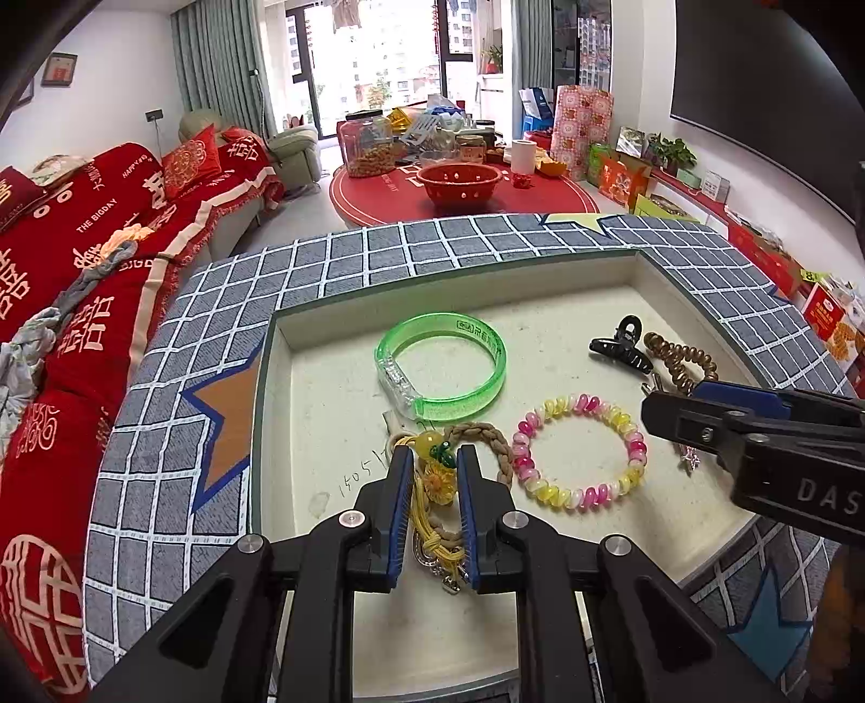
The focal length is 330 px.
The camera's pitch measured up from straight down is 44 degrees.
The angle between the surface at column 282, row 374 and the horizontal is 82 degrees.
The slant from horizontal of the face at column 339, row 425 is 4 degrees.
